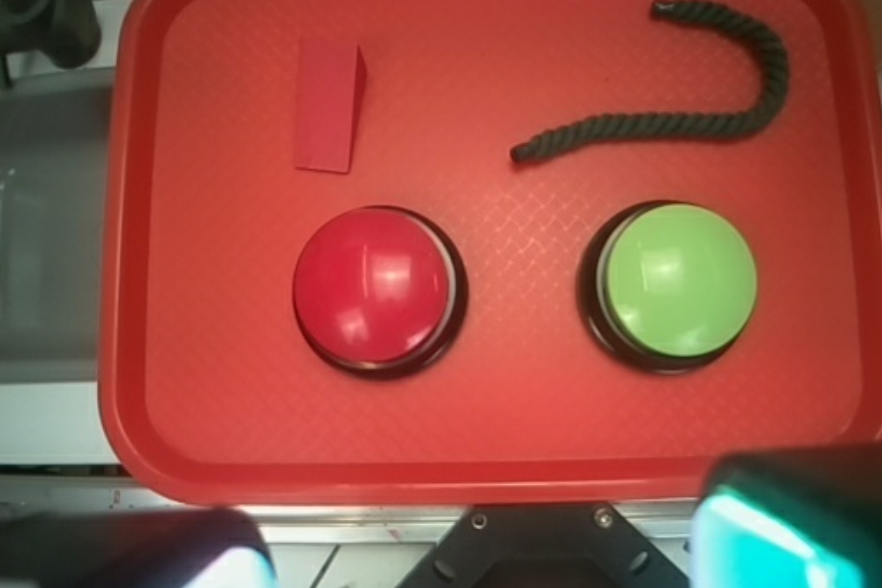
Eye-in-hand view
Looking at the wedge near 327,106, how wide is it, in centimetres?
3.3cm
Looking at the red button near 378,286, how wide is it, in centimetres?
8.0cm
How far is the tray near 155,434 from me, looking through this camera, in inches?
11.5in
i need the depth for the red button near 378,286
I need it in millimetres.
272mm
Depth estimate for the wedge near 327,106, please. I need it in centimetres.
30.1cm
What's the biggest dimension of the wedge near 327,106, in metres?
0.069m
